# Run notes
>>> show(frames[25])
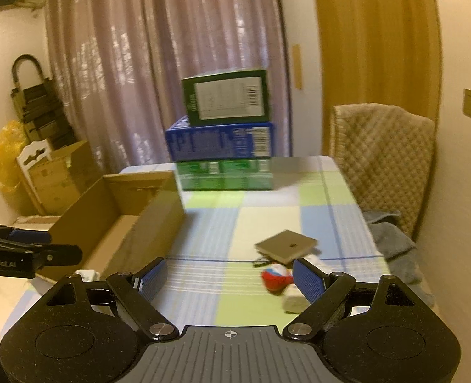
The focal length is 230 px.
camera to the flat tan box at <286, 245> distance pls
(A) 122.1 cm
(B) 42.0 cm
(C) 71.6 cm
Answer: B
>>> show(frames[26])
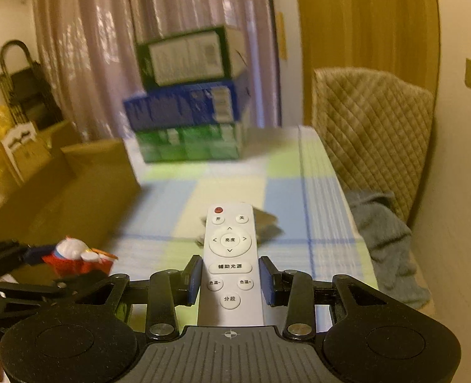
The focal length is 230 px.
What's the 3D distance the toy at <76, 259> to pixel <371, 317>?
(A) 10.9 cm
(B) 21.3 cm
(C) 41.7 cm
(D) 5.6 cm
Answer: B
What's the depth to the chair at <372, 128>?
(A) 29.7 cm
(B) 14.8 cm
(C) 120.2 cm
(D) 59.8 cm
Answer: D
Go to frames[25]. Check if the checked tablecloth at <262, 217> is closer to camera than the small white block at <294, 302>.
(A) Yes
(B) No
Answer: B
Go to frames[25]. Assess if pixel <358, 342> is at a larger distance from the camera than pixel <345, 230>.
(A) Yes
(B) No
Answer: B
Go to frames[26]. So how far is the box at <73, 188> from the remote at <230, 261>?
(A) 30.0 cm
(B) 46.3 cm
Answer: A
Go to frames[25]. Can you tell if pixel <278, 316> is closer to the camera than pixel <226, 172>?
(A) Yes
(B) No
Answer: A
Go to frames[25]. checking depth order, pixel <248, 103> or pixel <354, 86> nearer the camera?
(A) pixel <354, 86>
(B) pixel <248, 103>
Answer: B
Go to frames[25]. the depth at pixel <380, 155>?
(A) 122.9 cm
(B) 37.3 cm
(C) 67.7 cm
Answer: C
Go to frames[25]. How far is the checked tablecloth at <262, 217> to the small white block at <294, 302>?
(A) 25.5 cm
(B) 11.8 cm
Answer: A
